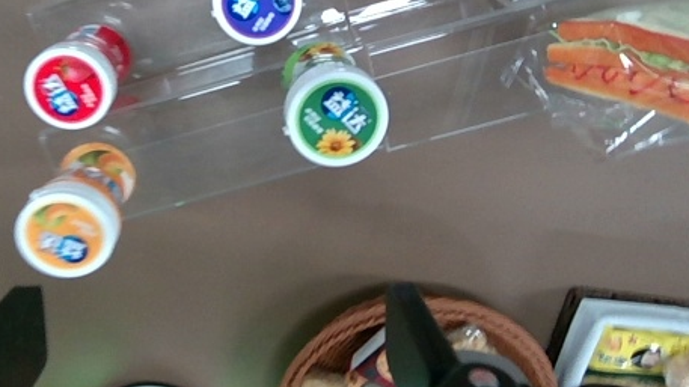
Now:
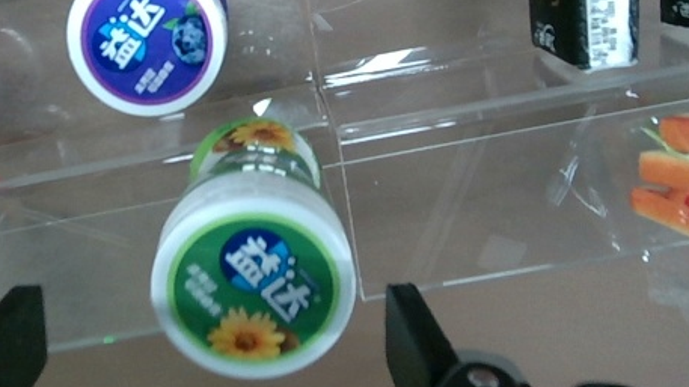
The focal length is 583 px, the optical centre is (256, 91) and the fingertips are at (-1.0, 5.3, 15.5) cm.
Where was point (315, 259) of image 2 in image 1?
[368, 101]
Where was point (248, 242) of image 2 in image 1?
[334, 94]
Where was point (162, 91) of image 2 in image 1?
[268, 29]
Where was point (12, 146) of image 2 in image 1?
[149, 80]
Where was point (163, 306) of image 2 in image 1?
[294, 132]
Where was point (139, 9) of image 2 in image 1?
out of view
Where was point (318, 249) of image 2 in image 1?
[369, 95]
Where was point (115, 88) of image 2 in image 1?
[241, 30]
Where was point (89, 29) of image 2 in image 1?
out of view
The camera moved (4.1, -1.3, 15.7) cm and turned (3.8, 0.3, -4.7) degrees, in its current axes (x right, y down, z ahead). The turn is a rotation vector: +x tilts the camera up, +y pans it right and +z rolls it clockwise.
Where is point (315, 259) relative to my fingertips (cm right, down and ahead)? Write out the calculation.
In image 1: (368, 101)
Lens distortion: small
Without the rotation = (368, 101) rotated by (-3.8, -0.3, 4.7) degrees = (362, 149)
Shift in y = 149 - 259 = -110 px
Pixels from centre = 149 - 91 = 58 px
Depth = (focal length * move down - pixels from centre * move ahead) / shift = (583 * (-1.3) - 58 * 15.7) / (-110) = (-757.9 - 910.6) / (-110) = -1668.5 / (-110) = 15.2 cm
Right of the camera = (x - centre x) * depth / focal length = (315 - 256) * 15.2 / 583 = 1.5 cm
Down from the camera = (y - centre y) * depth / focal length = (259 - 91) * 15.2 / 583 = 4.4 cm
Offset = (right, down, depth) - fingertips = (1.5, 4.4, 15.2) - (-1.0, 5.3, 15.5) = (2.5, -0.9, -0.3) cm
Is that point where the fingertips would close? maybe
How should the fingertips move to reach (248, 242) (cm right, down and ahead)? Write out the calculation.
In image 1: (334, 94)
Lens distortion: small
Without the rotation = (334, 94) rotated by (-3.8, -0.3, 4.7) degrees = (329, 139)
Shift in y = 139 - 242 = -103 px
Pixels from centre = 139 - 91 = 48 px
Depth = (focal length * move down - pixels from centre * move ahead) / shift = (583 * (-1.3) - 48 * 15.7) / (-103) = (-757.9 - 753.6) / (-103) = -1511.5 / (-103) = 14.7 cm
Right of the camera = (x - centre x) * depth / focal length = (248 - 256) * 14.7 / 583 = -0.2 cm
Down from the camera = (y - centre y) * depth / focal length = (242 - 91) * 14.7 / 583 = 3.8 cm
Offset = (right, down, depth) - fingertips = (-0.2, 3.8, 14.7) - (-1.0, 5.3, 15.5) = (0.8, -1.5, -0.8) cm
Is that point where the fingertips would close? maybe
